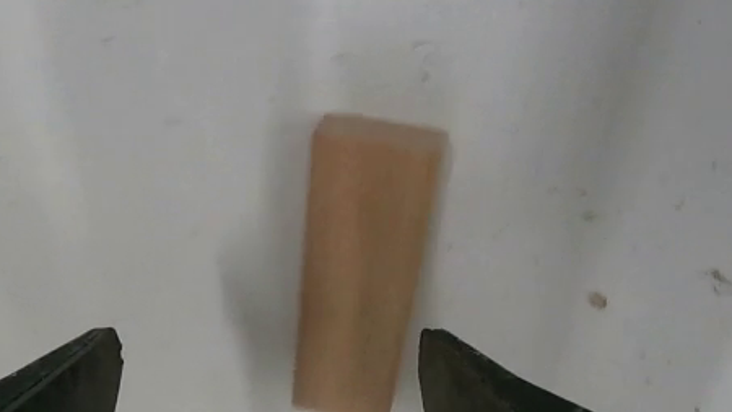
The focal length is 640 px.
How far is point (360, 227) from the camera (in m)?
0.164
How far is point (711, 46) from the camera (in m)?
0.129
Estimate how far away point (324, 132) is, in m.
0.155
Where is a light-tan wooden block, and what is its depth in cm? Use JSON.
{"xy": [366, 266], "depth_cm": 16.9}
